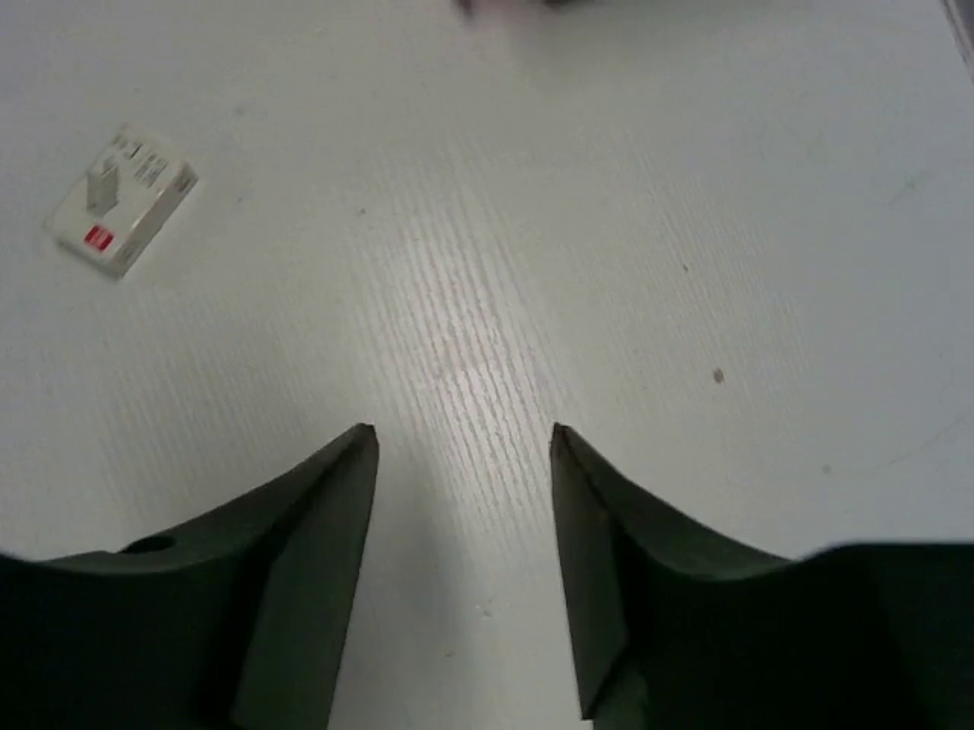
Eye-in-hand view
Please, the length of the small white box located at x=119, y=204, in m? about 0.057 meters
